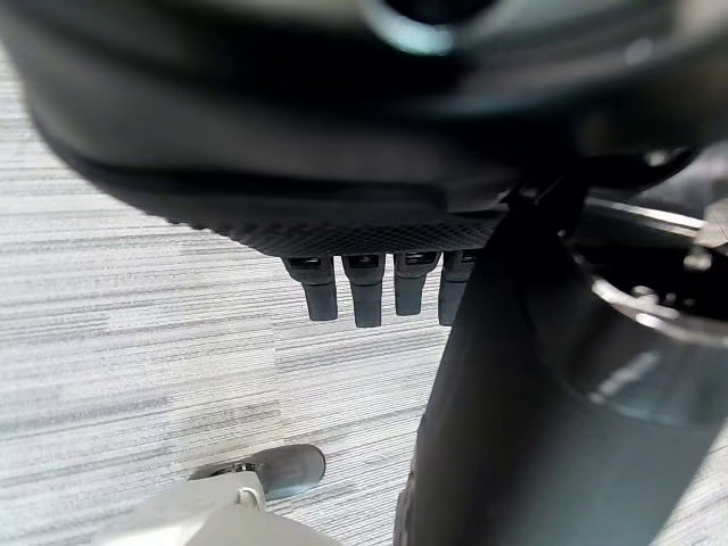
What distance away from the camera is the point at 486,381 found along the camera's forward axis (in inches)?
2.61

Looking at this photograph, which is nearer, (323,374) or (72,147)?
(72,147)

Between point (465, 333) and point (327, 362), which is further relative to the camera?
point (327, 362)

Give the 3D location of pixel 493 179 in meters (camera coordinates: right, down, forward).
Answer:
(0.020, -0.019, 0.061)

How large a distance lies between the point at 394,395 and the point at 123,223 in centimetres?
51.5

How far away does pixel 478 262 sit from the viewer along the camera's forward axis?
7.2 centimetres

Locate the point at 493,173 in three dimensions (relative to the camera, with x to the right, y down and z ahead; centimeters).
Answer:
(2.0, -2.0, 6.0)

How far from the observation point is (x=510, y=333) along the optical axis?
6.1 cm

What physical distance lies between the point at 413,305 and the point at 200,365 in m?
0.460

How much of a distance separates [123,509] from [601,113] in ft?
2.084

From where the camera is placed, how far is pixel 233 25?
0.042m

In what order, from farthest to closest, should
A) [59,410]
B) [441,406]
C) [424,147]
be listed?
[59,410] > [441,406] > [424,147]

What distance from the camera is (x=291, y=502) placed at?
0.507 metres

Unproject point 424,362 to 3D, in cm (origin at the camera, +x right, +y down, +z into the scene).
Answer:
(8.0, 13.4, 62.3)

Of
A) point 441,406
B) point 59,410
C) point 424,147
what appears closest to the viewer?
point 424,147

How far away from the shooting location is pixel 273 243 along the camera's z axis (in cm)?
8.7

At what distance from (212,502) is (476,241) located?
0.280m

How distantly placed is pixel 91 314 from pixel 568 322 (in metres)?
0.631

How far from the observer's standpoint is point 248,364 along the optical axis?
21.12 inches

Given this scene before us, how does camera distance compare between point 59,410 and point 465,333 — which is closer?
point 465,333

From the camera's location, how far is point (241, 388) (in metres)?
0.525

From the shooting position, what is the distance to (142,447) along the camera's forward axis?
0.476 m

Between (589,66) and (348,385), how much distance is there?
565mm
